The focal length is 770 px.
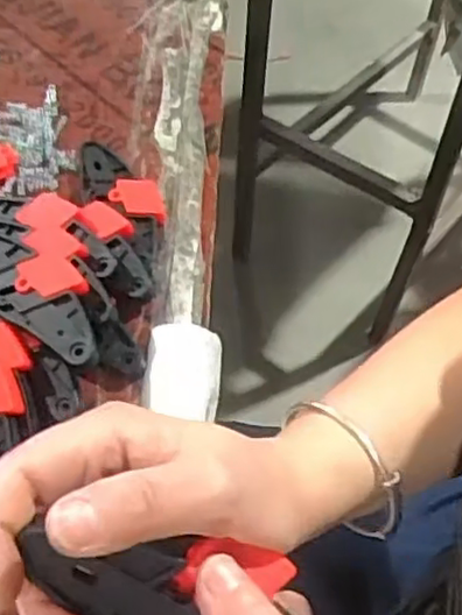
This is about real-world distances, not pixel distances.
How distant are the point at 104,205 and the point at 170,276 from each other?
0.211ft

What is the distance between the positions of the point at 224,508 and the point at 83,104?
440 mm

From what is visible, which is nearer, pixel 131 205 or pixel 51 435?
pixel 51 435

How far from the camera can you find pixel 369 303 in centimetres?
135.4

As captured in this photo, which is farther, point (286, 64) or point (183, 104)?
point (286, 64)

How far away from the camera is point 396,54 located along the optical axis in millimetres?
1507

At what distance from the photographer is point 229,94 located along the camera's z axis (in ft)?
5.232

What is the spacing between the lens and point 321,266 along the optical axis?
62.14 inches

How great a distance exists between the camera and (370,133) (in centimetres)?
161.9

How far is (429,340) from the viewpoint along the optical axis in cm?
36.6

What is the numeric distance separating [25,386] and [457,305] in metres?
0.238

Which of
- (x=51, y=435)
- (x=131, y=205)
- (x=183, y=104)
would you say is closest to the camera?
(x=51, y=435)

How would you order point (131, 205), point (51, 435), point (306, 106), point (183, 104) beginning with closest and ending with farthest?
point (51, 435) → point (131, 205) → point (183, 104) → point (306, 106)

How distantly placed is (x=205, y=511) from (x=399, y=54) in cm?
143.5

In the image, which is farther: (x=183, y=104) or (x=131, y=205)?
(x=183, y=104)

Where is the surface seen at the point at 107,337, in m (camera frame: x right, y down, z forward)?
(-0.075, 0.019, 0.469)

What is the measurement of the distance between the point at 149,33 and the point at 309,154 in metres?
0.506

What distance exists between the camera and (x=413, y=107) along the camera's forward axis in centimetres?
169.0

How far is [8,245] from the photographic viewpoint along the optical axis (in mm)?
474

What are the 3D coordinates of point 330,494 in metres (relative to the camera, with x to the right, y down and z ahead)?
(0.037, 0.070, 0.283)

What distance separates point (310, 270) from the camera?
1.578 metres

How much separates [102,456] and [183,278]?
261 mm

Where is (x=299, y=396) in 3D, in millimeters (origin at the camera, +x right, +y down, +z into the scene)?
(113, 152, 1284)
